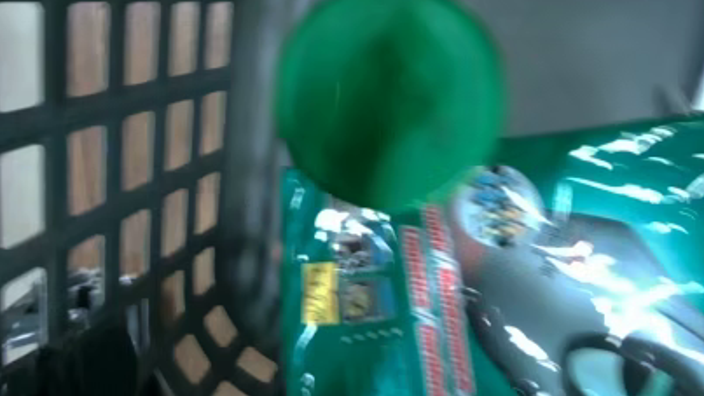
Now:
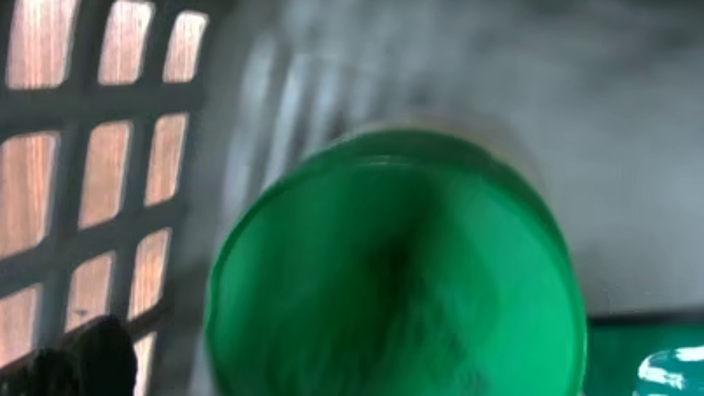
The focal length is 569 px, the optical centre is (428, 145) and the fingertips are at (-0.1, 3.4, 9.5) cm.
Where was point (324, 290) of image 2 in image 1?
[344, 75]
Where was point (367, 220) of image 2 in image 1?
[367, 27]
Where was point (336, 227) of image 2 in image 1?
[349, 34]
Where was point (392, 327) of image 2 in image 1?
[387, 93]
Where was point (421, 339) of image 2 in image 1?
[404, 98]
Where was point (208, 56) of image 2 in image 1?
out of view
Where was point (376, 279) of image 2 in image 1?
[374, 63]
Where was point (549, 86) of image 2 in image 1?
out of view
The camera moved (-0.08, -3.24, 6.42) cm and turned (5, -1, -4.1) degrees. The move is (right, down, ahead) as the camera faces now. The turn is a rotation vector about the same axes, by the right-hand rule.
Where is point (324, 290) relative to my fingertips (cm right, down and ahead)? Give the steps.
Match in image 1: (344, 75)
Lens distortion: small
Without the rotation = (344, 75) rotated by (-5, 1, 4.1) degrees = (358, 120)
Shift in y = 120 - 290 = -170 px
Pixels from centre = 120 - 145 = -25 px
Depth = (focal length * move down - pixels from centre * move ahead) / shift = (569 * (-3.24) - (-25) * 6.42) / (-170) = (-1843.56 - (-160.5)) / (-170) = -1683.06 / (-170) = 9.9 cm
Right of the camera = (x - centre x) * depth / focal length = (324 - 428) * 9.9 / 569 = -1.8 cm
Down from the camera = (y - centre y) * depth / focal length = (290 - 145) * 9.9 / 569 = 2.5 cm
Offset = (right, down, depth) - fingertips = (-1.8, 2.5, 9.9) - (-0.1, 3.4, 9.5) = (-1.7, -0.9, 0.4) cm
Between the fingers? maybe
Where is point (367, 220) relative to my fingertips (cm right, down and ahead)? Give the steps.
Match in image 1: (367, 27)
Lens distortion: small
Without the rotation = (367, 27) rotated by (-5, 1, 4.1) degrees = (385, 74)
Shift in y = 74 - 220 = -146 px
Pixels from centre = 74 - 145 = -71 px
Depth = (focal length * move down - pixels from centre * move ahead) / shift = (569 * (-3.24) - (-71) * 6.42) / (-146) = (-1843.56 - (-455.82)) / (-146) = -1387.74 / (-146) = 9.5 cm
Right of the camera = (x - centre x) * depth / focal length = (367 - 428) * 9.5 / 569 = -1.0 cm
Down from the camera = (y - centre y) * depth / focal length = (220 - 145) * 9.5 / 569 = 1.3 cm
Offset = (right, down, depth) - fingertips = (-1.0, 1.3, 9.5) - (-0.1, 3.4, 9.5) = (-0.9, -2.1, 0.0) cm
Between the fingers? no
